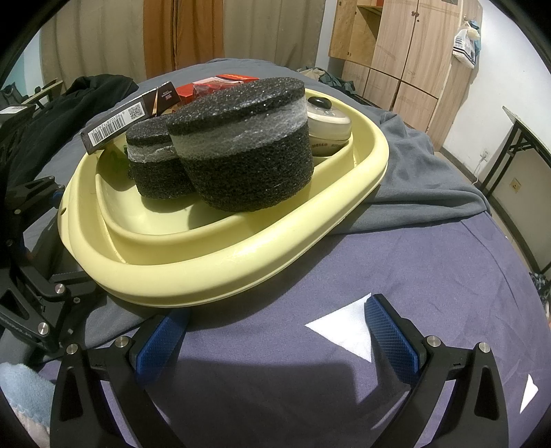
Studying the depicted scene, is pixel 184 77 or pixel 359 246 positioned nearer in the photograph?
pixel 359 246

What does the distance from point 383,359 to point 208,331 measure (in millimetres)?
106

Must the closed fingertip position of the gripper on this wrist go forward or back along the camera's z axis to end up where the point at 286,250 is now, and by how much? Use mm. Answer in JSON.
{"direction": "back", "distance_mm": 47}

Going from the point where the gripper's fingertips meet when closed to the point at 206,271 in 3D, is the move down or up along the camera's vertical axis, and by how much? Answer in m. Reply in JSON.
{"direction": "up", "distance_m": 0.025}

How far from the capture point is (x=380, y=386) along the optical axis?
0.09 metres

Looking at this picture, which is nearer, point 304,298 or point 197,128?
point 197,128

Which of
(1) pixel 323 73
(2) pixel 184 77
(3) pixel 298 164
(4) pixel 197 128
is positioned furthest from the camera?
(1) pixel 323 73

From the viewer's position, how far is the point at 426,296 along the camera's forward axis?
123 millimetres

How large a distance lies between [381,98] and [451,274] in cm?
172.1

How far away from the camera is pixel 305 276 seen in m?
0.13

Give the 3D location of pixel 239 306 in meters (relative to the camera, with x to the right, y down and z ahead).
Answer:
(-0.020, 0.037, 0.114)

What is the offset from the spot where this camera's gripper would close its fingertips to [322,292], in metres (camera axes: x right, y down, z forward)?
(0.028, -0.005, -0.006)

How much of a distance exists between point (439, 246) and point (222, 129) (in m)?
0.19

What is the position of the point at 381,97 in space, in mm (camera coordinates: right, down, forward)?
(842, -1139, 1195)

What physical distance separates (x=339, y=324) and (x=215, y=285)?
0.08 metres

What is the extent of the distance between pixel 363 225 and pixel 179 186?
134 mm

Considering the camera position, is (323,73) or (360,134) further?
(323,73)

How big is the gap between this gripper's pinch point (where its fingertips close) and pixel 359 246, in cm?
7.0

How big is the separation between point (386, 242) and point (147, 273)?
159 millimetres

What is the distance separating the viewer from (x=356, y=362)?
10.0cm

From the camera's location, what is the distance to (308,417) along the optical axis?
0.08 meters

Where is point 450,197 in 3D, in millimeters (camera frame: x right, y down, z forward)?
(176, -44, 150)

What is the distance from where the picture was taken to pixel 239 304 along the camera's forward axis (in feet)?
0.38

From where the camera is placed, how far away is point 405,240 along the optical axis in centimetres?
15.1

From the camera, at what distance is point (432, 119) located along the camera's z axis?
3.167ft

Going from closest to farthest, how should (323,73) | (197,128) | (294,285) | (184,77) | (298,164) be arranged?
(197,128)
(298,164)
(294,285)
(184,77)
(323,73)

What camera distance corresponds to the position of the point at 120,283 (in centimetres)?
7.0
